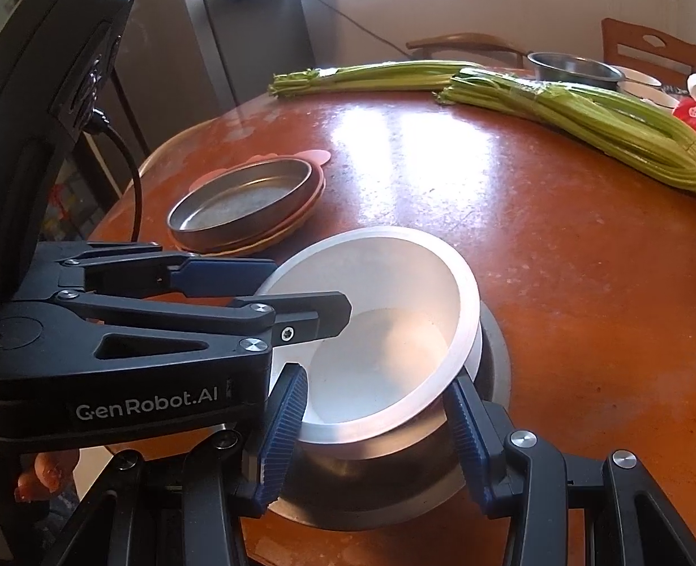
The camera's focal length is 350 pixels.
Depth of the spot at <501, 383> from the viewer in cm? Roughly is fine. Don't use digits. Thirteen centimetres.
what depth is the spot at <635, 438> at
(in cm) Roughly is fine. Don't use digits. Thirteen centimetres.
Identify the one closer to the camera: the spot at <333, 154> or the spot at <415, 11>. The spot at <333, 154>.
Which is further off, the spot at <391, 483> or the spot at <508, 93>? The spot at <508, 93>.
